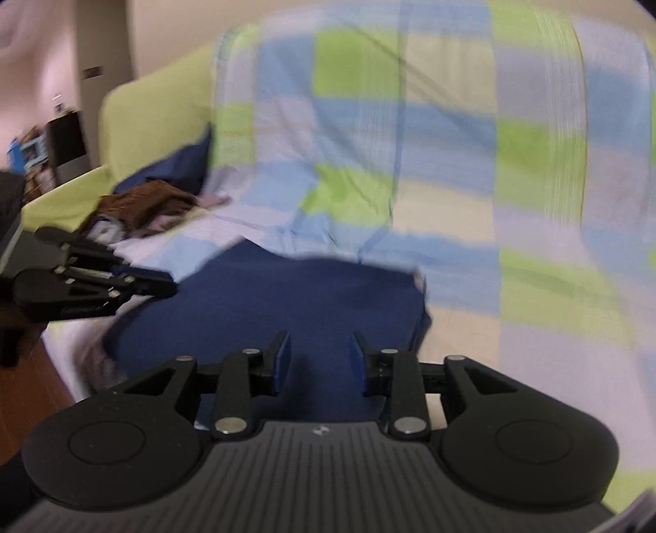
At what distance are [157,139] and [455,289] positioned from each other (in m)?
1.09

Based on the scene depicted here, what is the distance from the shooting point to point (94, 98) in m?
1.90

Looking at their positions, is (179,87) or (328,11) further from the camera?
(179,87)

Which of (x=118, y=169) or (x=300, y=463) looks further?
(x=118, y=169)

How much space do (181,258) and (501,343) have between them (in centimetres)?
45.2

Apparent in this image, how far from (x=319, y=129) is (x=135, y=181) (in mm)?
542

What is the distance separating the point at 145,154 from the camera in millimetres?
1009

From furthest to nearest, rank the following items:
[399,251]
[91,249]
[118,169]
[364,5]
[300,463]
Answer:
[118,169] > [364,5] > [399,251] > [91,249] > [300,463]

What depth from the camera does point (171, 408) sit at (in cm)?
5.9

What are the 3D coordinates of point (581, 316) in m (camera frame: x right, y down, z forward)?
(0.309, 0.058, 0.262)

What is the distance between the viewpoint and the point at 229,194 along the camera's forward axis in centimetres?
74.9

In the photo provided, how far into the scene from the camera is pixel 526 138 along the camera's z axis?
1.471ft

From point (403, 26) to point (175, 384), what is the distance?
27.44 inches

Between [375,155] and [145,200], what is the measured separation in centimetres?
49.9

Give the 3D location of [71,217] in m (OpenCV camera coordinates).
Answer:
(-1.104, -0.222, 1.033)

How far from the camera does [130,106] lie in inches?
39.55

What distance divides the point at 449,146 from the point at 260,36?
55.4 cm

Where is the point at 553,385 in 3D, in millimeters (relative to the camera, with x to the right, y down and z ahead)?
(214, 108, 206)

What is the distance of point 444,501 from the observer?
0.04m

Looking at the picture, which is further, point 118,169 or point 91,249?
point 118,169

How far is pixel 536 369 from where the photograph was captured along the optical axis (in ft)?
0.74

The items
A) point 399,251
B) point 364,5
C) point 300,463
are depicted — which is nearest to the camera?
point 300,463

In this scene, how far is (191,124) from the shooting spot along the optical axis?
33.23 inches
